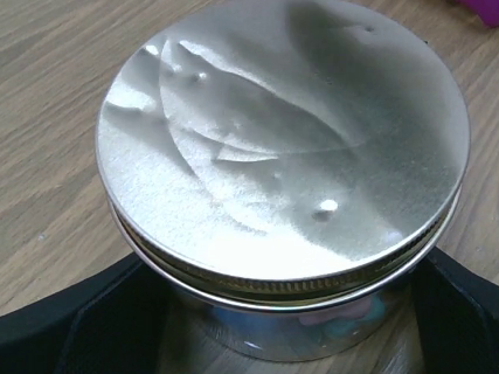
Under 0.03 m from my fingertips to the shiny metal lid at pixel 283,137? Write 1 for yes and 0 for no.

0

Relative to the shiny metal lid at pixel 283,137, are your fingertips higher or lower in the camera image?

lower

